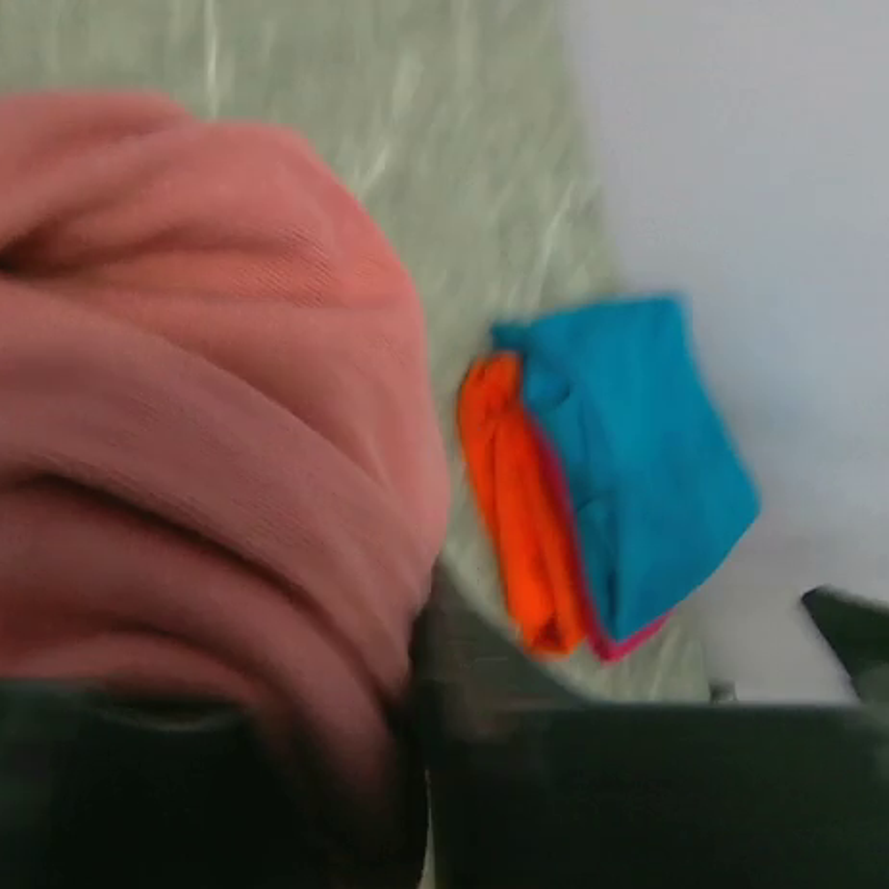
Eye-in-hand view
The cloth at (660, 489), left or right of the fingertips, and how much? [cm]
right: 18.1 centimetres
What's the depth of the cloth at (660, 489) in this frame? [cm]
~54.1 centimetres
